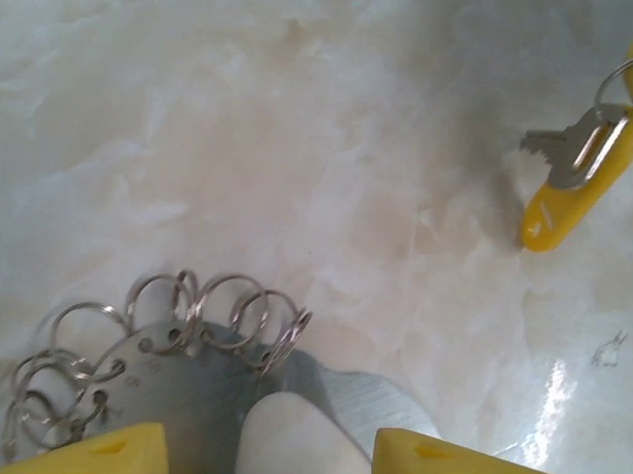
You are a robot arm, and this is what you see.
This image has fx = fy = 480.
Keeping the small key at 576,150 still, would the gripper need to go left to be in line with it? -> No.
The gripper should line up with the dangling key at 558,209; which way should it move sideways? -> Right.
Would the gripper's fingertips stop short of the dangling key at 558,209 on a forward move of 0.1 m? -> No.
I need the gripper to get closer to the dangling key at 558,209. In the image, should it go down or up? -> Up.
